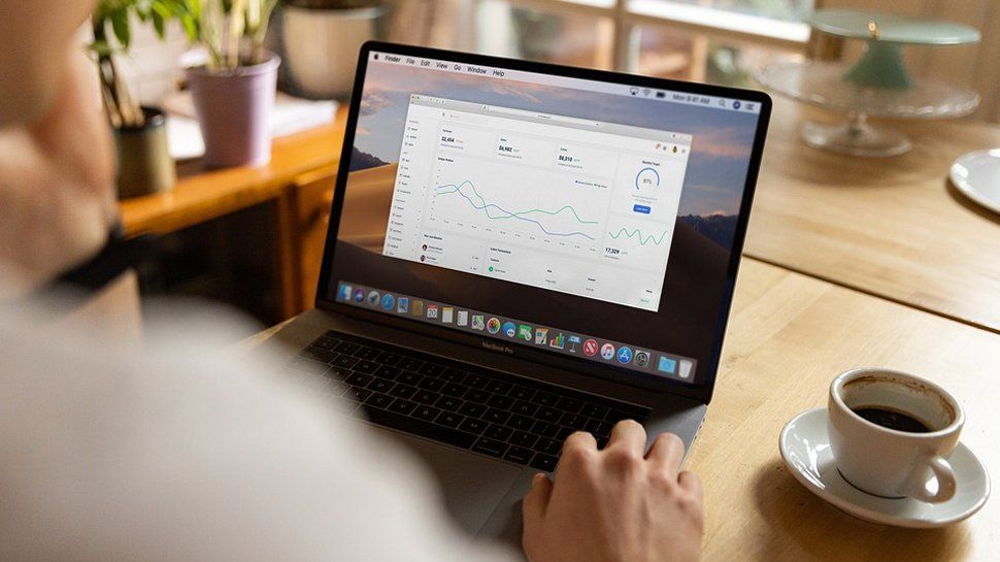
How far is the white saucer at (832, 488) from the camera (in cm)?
77.6
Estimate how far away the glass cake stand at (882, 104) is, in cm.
159.5
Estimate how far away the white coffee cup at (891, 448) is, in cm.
76.1
